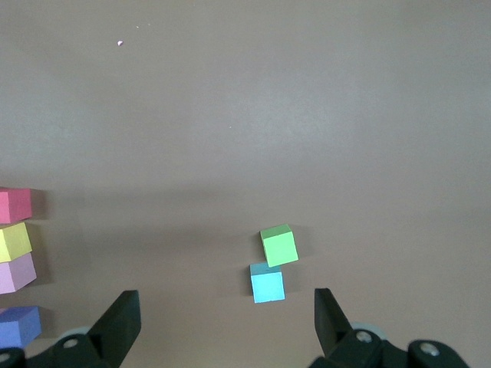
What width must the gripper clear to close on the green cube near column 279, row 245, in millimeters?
Approximately 61 millimetres.

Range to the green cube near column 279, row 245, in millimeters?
The green cube near column 279, row 245 sits about 573 millimetres away.

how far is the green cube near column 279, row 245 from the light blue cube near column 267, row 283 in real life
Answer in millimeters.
Roughly 82 millimetres in a straight line.

